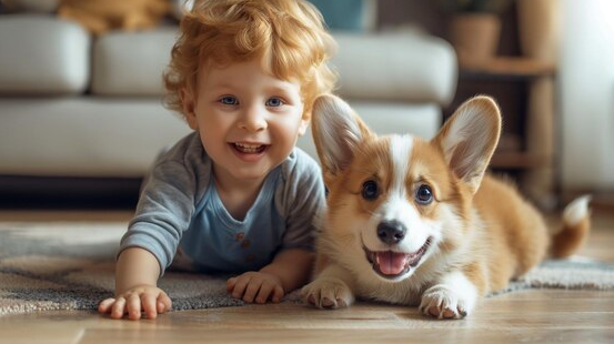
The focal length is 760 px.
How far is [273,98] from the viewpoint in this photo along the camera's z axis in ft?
4.24

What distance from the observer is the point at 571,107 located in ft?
10.7

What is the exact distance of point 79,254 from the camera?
1.65 m

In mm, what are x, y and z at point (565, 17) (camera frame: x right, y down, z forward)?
(1119, -670, 3283)

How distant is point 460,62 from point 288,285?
2198mm

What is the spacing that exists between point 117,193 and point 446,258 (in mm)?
2268

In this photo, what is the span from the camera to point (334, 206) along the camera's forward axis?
121 cm

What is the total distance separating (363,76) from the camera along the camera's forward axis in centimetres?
254

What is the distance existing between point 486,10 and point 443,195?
2525 millimetres

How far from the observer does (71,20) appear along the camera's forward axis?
8.47ft

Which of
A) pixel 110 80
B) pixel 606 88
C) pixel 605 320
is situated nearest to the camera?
pixel 605 320

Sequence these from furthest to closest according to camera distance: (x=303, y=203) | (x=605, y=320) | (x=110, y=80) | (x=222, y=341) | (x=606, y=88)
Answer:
(x=606, y=88) → (x=110, y=80) → (x=303, y=203) → (x=605, y=320) → (x=222, y=341)

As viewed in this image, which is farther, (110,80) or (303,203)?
(110,80)

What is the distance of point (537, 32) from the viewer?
3.42m

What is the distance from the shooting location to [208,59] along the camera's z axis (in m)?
1.28

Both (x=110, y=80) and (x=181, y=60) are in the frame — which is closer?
(x=181, y=60)

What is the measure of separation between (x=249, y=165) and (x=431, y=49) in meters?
1.48

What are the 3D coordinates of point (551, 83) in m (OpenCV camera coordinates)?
(1.09, -0.39, 3.39)

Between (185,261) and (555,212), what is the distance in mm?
1984

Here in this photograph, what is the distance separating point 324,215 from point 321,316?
0.22 meters

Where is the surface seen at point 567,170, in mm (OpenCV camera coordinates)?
(1117, -7, 3257)

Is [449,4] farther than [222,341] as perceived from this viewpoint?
Yes

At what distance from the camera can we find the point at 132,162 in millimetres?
2465
